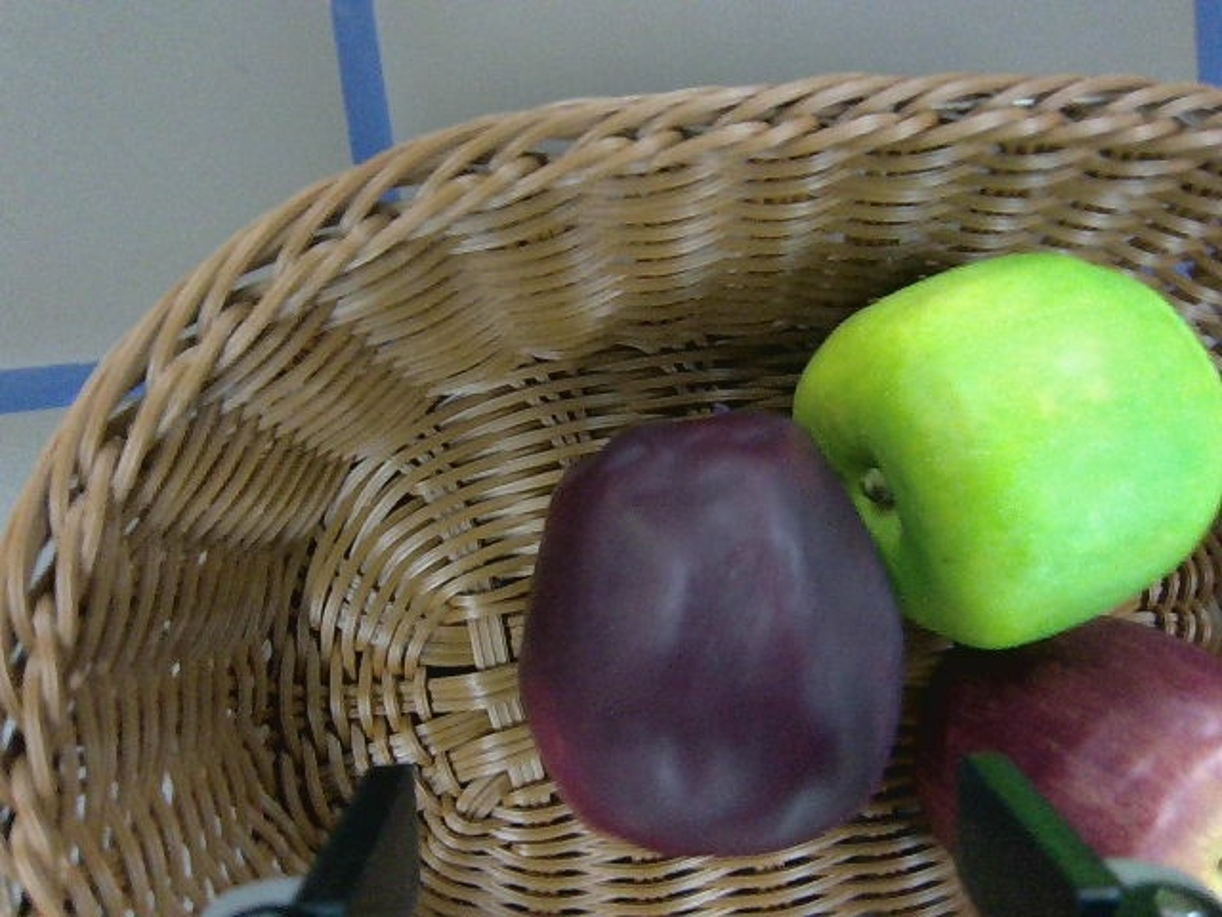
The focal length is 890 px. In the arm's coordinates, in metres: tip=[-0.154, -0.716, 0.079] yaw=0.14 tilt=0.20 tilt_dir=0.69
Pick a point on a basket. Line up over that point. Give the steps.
Basket: at (277, 520)
Where the gripper would land: (680, 778)
Error right in the image ≈ -0.076 m
Error up in the image ≈ 0.046 m
Image right, in the arm's axes = (cos(yaw), sin(yaw)) = (cos(0.14), sin(0.14)) = (0.990, 0.140)
Image up, in the arm's axes = (-sin(yaw), cos(yaw)) = (-0.140, 0.990)
Move = error right × image right + error up × image up = -0.076 × (0.990, 0.140) + 0.046 × (-0.140, 0.990) = (-0.082, 0.035) m
Goal = tip + move = (-0.154, -0.716) + (-0.082, 0.035) = (-0.236, -0.681) m
Distance to move = √((-0.082)² + 0.035²) = 0.089 m
Lined up before moving (within 0.02 m)? 0.089 ≥ 0.02, so no
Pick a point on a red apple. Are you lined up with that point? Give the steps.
Red apple: at (1104, 707)
Where the gripper would land: (680, 778)
Error right in the image ≈ 0.097 m
Error up in the image ≈ 0.001 m
Image right, in the arm's axes = (cos(yaw), sin(yaw)) = (cos(0.14), sin(0.14)) = (0.990, 0.140)
Image up, in the arm's axes = (-sin(yaw), cos(yaw)) = (-0.140, 0.990)
Move = error right × image right + error up × image up = 0.097 × (0.990, 0.140) + 0.001 × (-0.140, 0.990) = (0.096, 0.015) m
Goal = tip + move = (-0.154, -0.716) + (0.096, 0.015) = (-0.058, -0.701) m
Distance to move = √(0.096² + 0.015²) = 0.097 m
Lined up (within 0.02 m)? 0.097 ≥ 0.02, so no
